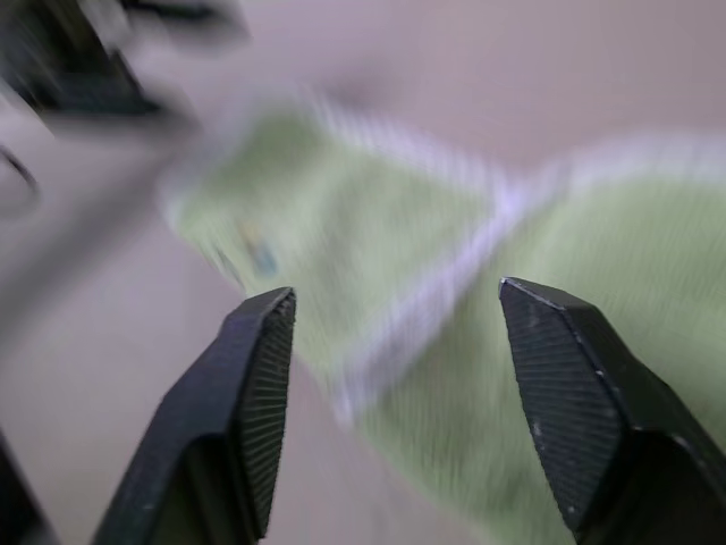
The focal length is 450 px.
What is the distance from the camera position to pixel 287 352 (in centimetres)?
8.7

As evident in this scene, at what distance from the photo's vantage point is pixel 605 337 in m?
0.070

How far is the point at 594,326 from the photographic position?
72mm

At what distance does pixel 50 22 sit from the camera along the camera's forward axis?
0.737 ft

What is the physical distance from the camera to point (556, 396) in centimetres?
7.5

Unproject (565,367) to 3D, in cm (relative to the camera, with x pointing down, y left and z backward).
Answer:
(1.5, -3.4, -7.2)

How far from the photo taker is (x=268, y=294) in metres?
0.094

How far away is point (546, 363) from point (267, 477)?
5.1cm

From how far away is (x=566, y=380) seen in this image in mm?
71

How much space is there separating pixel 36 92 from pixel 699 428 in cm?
30.0

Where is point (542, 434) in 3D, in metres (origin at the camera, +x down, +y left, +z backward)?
(0.029, -0.033, -0.079)

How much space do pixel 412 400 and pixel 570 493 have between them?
0.282 feet

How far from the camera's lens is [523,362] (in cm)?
9.0

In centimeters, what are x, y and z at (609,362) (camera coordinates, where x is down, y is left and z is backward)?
(1.3, -3.7, -6.5)

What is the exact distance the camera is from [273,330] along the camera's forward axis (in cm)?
7.9
